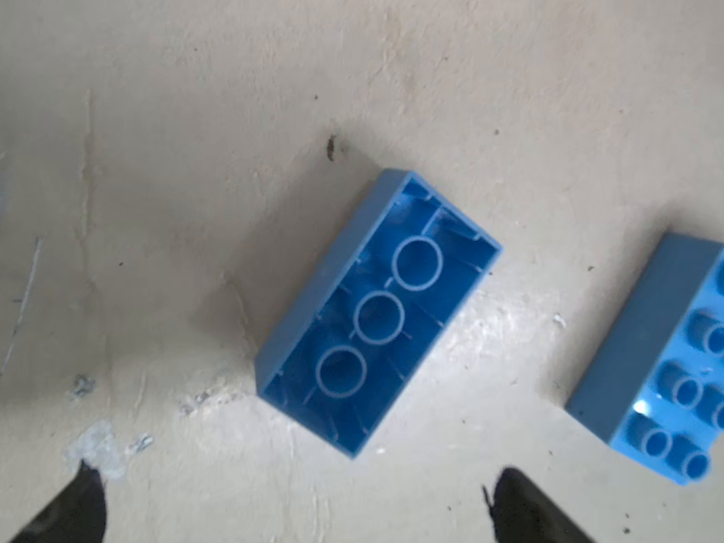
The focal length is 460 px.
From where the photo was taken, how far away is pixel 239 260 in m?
0.128

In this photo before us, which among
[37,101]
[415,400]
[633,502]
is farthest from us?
[633,502]

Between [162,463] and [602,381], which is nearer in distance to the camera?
[162,463]

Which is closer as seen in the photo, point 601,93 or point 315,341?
point 315,341

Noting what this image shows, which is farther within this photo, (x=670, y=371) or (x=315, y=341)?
(x=670, y=371)

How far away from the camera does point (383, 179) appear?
0.414 feet

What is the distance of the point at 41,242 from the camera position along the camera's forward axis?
113 mm

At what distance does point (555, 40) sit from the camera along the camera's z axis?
0.445 feet

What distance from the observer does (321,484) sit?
0.152 m

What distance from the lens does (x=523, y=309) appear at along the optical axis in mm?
154

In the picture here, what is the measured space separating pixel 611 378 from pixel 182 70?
15.2 centimetres

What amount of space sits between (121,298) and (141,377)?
0.023 metres

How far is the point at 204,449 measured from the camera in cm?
13.9

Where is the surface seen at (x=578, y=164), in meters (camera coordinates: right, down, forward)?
(0.064, -0.031, 0.147)

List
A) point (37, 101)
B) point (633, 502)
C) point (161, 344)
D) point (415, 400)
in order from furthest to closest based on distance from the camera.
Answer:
point (633, 502), point (415, 400), point (161, 344), point (37, 101)

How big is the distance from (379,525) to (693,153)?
0.487 ft

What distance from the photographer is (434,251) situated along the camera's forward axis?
0.389ft

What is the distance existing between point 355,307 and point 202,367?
50 millimetres

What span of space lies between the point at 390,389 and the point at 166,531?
8.2cm

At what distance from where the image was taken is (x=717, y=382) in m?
0.154

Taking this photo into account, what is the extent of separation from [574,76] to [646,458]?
0.354 feet

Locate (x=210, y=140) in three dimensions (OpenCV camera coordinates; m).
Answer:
(-0.041, -0.033, 0.118)

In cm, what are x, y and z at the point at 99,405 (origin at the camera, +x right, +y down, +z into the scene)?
(-7.5, 3.6, 12.8)
